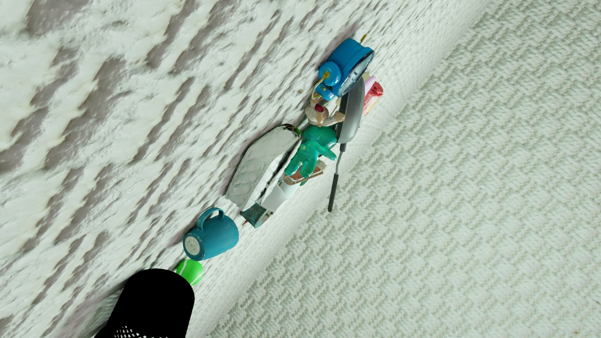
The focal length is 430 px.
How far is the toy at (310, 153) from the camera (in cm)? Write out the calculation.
Opposite edges: (328, 126), (303, 177)
Real span ≈ 13.3 cm
Span in pixels = √((328 − 303)² + (177 − 126)²) = 57 px
Distance from the camera = focal length × real span / span in pixels = 430 × 13.3 / 57 = 100.3 cm
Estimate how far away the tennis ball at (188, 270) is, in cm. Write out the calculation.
Opposite edges: (181, 262), (201, 279)
Real span ≈ 6.5 cm
Span in pixels = √((201 − 181)² + (279 − 262)²) = 26 px
Distance from the camera = focal length × real span / span in pixels = 430 × 6.5 / 26 = 107.5 cm
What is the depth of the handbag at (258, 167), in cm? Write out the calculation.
Opposite edges: (291, 124), (239, 209)
Real span ≈ 21.3 cm
Span in pixels = √((291 − 239)² + (209 − 124)²) = 100 px
Distance from the camera = focal length × real span / span in pixels = 430 × 21.3 / 100 = 91.6 cm
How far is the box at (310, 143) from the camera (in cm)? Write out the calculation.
Opposite edges: (291, 159), (336, 159)
Real span ≈ 11.6 cm
Span in pixels = 336 − 291 = 45 px
Distance from the camera = focal length × real span / span in pixels = 430 × 11.6 / 45 = 110.8 cm
